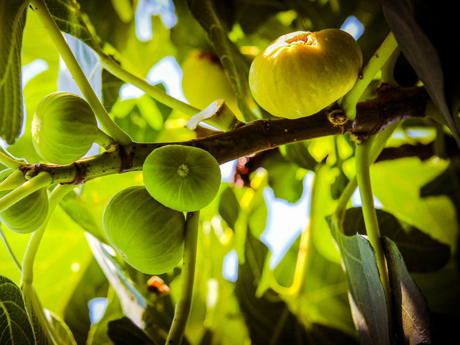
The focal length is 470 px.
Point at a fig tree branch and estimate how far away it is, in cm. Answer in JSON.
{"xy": [251, 136], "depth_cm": 21.9}
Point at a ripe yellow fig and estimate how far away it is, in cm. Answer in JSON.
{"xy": [305, 72], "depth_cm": 18.6}
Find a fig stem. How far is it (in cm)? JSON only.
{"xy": [370, 210], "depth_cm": 22.5}
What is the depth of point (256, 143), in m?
0.219
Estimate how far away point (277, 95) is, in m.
0.195
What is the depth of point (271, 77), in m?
0.194
